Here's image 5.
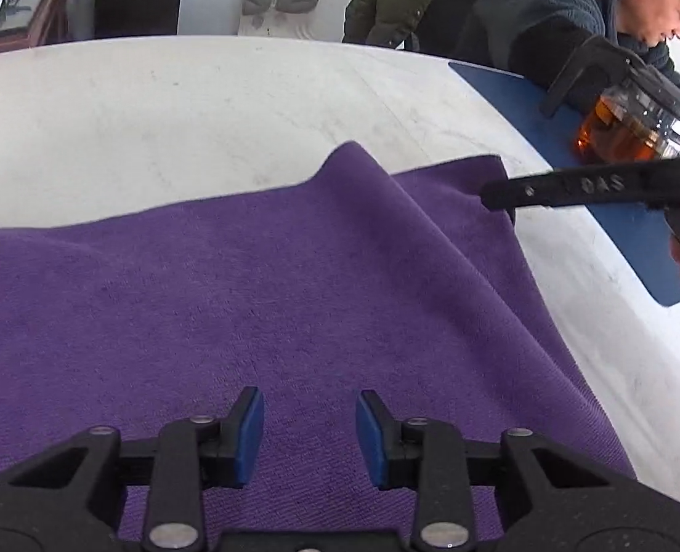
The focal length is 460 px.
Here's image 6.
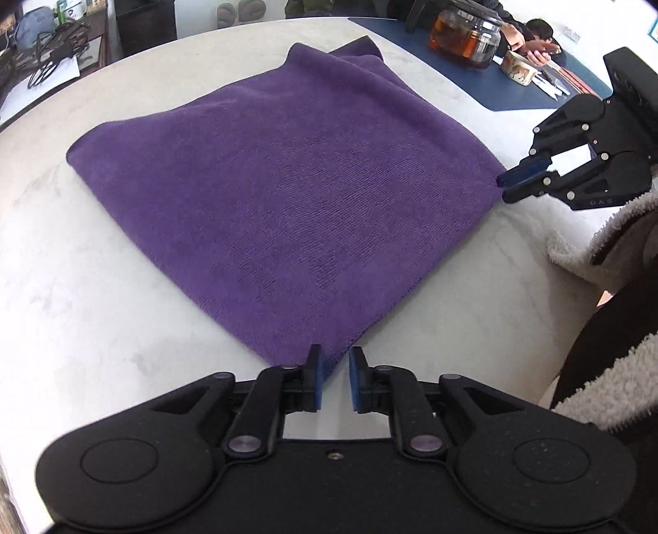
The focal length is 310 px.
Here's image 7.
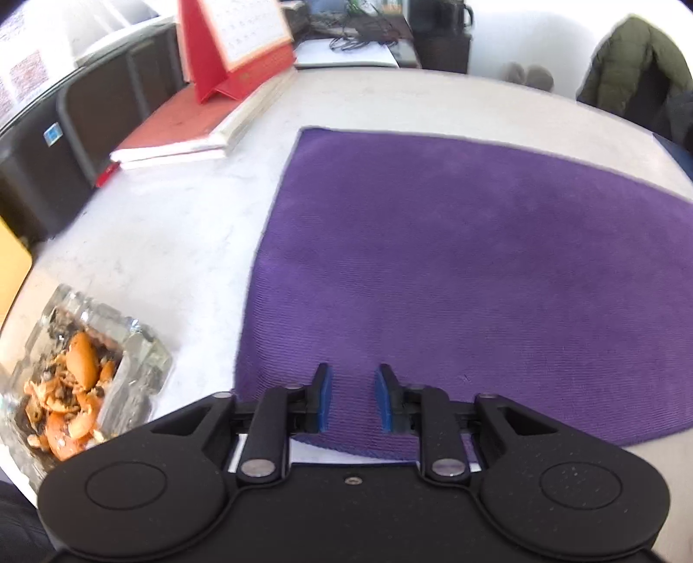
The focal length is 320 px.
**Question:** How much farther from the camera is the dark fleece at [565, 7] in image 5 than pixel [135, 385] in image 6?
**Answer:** 39 centimeters

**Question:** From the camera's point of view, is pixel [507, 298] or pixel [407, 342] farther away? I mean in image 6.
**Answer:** pixel [507, 298]

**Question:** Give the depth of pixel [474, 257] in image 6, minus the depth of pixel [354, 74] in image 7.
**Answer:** -22 centimeters

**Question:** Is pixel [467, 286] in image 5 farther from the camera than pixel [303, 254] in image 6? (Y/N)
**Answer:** Y

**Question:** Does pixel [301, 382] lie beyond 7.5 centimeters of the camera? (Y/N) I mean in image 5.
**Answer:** Y

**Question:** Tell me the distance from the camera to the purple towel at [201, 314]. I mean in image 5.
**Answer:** 20 centimeters

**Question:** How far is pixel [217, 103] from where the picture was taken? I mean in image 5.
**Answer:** 32 centimeters

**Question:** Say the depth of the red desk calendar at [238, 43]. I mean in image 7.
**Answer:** 29 centimeters

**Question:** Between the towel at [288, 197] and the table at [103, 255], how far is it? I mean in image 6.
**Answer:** 14 centimeters

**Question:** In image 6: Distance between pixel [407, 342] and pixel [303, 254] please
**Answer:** 8 centimeters

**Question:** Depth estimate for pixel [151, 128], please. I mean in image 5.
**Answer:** 28 centimeters

